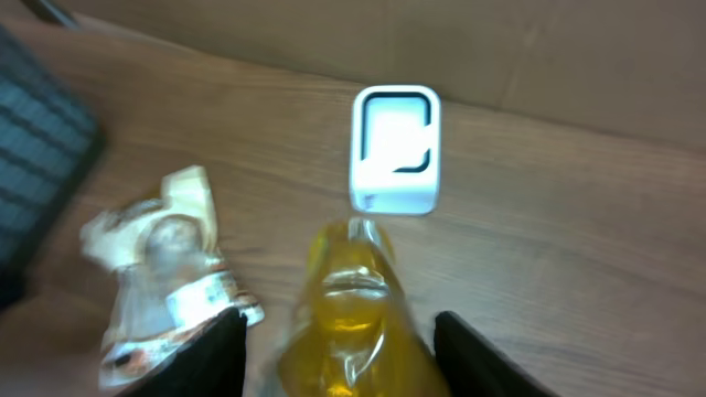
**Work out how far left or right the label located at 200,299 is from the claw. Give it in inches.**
left by 6.1

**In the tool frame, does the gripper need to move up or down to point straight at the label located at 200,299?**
down

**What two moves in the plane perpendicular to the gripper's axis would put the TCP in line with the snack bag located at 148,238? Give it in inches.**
left by 8.9, down by 5.4

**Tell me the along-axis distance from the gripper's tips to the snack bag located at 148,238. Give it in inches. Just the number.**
10.5

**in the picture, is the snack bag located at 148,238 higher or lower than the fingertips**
higher

